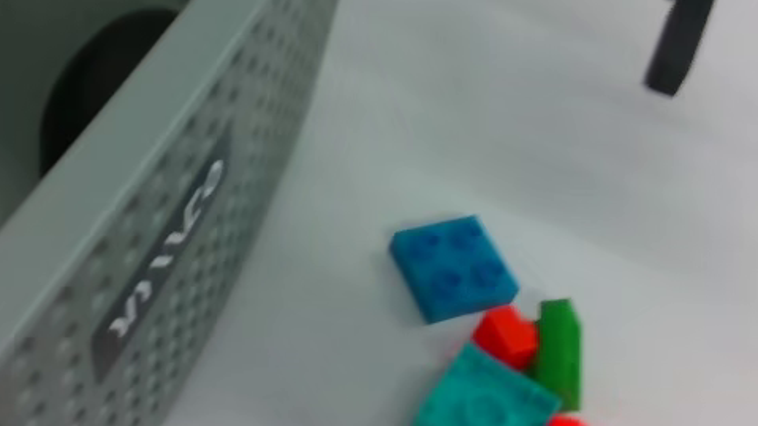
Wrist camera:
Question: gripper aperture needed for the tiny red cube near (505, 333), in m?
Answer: 0.018 metres

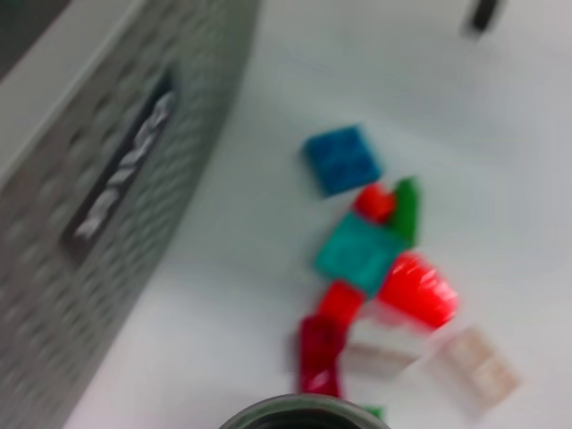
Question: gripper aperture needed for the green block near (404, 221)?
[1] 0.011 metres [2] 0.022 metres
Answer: 1

